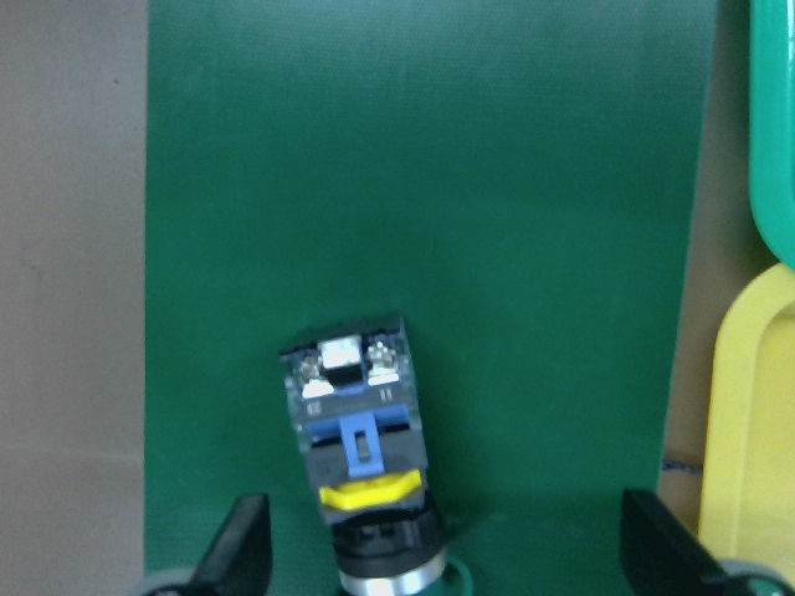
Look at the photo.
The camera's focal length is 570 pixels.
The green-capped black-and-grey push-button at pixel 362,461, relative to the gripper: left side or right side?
Left
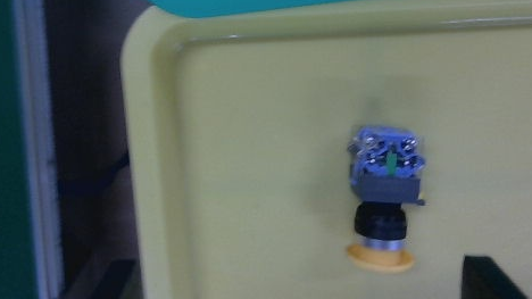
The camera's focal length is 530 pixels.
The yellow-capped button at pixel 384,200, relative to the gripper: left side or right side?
Right
